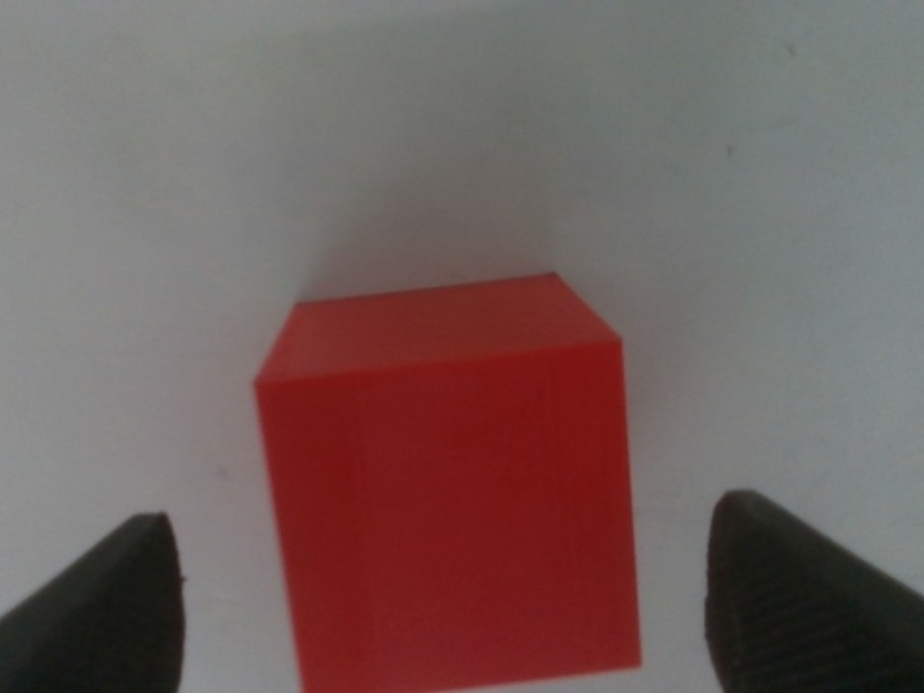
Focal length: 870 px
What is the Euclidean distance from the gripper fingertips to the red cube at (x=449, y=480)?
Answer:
1.3 centimeters
